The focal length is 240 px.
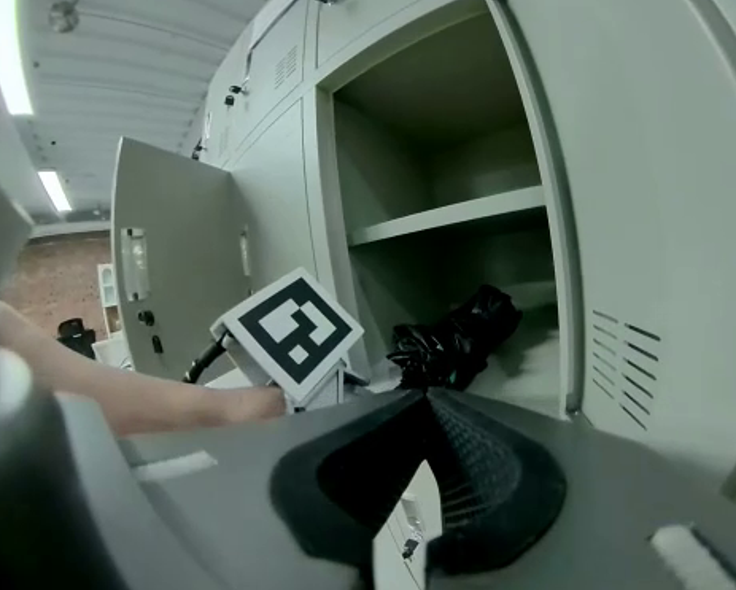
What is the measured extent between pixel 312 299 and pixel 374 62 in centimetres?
29.4

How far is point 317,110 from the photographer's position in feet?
0.890

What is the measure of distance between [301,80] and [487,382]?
48.9 centimetres

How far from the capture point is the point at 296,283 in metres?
0.163

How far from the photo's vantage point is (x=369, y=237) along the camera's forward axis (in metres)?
0.317

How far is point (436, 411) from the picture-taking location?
0.093 meters

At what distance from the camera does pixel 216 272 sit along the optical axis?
454 mm

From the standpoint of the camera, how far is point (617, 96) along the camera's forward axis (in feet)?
0.164

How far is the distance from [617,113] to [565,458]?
0.483ft

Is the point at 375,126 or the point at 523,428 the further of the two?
the point at 375,126

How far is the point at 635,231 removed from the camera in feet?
0.224

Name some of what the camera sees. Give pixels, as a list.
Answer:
- umbrella (453, 334)

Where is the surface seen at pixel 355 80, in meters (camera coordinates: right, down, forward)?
(-0.032, -0.285, 0.257)

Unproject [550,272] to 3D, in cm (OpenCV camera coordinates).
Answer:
(39.7, -4.3, 42.7)

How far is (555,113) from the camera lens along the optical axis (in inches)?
4.29

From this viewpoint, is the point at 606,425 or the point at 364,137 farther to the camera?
the point at 364,137

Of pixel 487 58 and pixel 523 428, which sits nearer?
pixel 523 428

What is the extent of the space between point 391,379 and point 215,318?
1.144 feet
